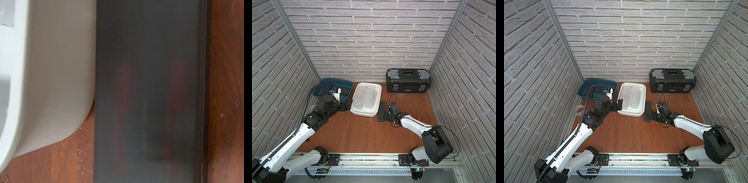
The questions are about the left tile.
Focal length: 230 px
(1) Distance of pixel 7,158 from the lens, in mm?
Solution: I'd estimate 126 millimeters.
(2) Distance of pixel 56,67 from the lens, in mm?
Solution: I'd estimate 131 millimeters.
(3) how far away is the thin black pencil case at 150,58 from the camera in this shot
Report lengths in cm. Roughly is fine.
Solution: The thin black pencil case at 150,58 sits about 13 centimeters away.
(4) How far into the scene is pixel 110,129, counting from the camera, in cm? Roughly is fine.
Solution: Its depth is about 15 centimeters.
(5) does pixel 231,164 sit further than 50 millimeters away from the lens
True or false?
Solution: True
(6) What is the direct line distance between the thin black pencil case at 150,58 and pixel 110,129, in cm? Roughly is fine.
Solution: They're about 5 centimeters apart.
